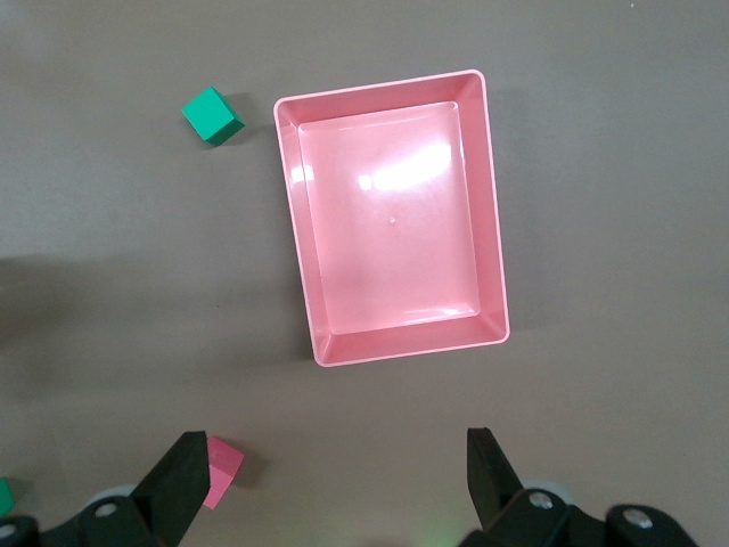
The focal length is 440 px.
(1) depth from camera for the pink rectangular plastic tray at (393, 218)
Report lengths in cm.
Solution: Somewhere near 60.9cm.
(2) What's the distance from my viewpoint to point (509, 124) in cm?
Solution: Point (509, 124) sits about 58.9cm away.
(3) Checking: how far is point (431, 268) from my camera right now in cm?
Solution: Around 61.9cm.
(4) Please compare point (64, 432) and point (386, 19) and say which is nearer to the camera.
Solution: Going with point (386, 19).
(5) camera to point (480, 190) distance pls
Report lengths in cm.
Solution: Roughly 54.7cm.
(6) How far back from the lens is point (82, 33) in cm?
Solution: I'd say 57.7cm.
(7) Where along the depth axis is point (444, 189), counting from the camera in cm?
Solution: 60.1cm or so.
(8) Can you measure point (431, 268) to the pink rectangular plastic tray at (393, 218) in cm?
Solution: Looks like 8.8cm.
